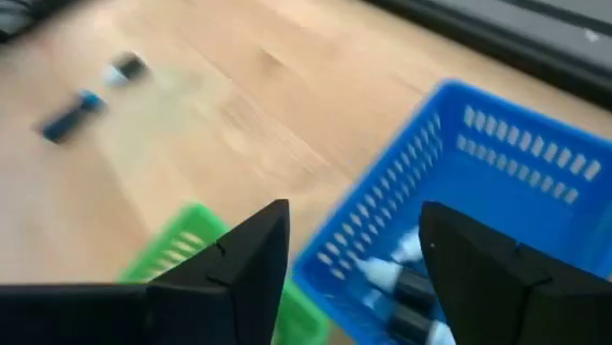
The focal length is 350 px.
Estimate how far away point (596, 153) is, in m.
0.178
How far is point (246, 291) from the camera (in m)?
0.065
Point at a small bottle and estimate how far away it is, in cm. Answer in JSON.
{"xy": [399, 281], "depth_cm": 19.8}
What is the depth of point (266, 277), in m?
0.079
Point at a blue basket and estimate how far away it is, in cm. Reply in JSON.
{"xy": [552, 184], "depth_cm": 20.9}
